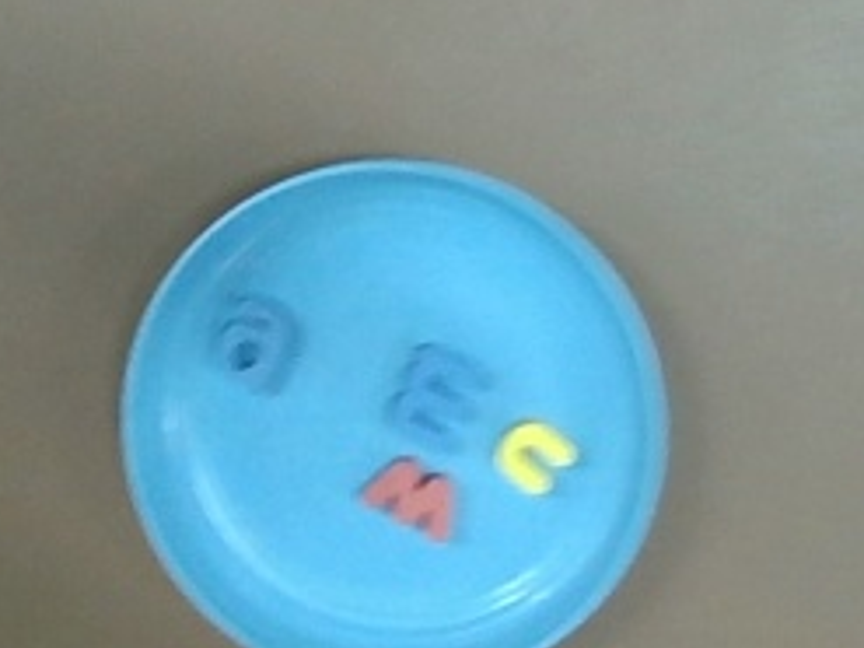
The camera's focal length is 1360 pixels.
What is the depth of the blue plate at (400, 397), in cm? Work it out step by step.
Physical span ~ 20.0 cm
Opposite edges: (124, 427), (666, 427)
Span in pixels = 666 - 124 = 542 px
Distance = focal length * physical span / span in pixels = 1360 * 20.0 / 542 = 50.2 cm
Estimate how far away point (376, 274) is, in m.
0.506
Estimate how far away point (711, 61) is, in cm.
49.9
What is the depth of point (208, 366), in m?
0.509
